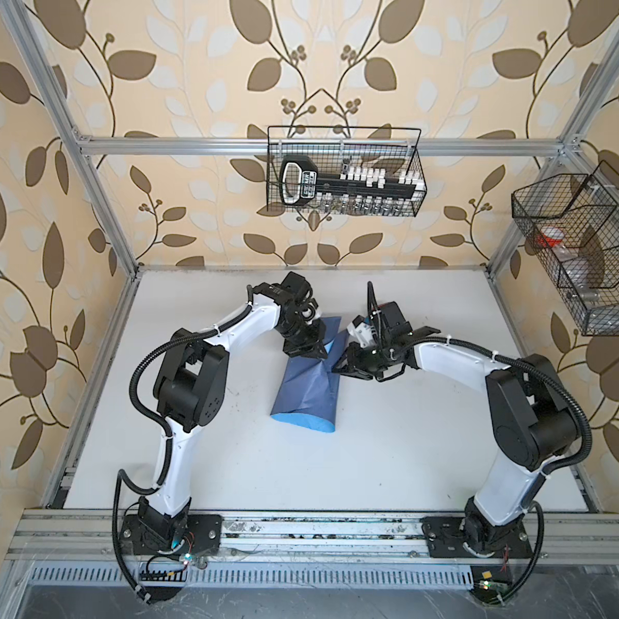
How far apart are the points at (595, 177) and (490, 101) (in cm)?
28.0
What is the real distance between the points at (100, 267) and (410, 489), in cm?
100.6
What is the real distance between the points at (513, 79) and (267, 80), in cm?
53.8
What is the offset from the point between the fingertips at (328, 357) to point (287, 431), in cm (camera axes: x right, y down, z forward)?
-9.8, 16.7, -3.4
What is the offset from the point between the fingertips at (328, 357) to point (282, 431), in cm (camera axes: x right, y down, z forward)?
-11.0, 16.7, -3.3
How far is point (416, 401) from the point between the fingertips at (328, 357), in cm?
23.6
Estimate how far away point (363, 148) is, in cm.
91.8
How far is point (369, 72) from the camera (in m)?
0.823
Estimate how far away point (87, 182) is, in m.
0.990
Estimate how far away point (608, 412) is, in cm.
82.2
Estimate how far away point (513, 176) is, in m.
1.009
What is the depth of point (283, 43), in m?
0.784
